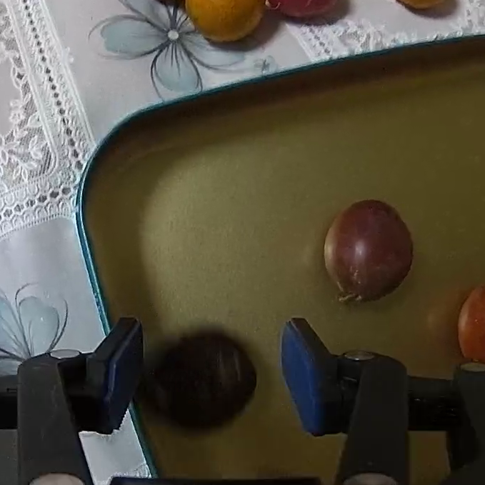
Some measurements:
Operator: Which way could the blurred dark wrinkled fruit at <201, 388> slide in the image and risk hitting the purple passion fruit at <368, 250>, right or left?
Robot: right
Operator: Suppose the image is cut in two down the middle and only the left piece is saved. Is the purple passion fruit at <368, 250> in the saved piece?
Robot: no
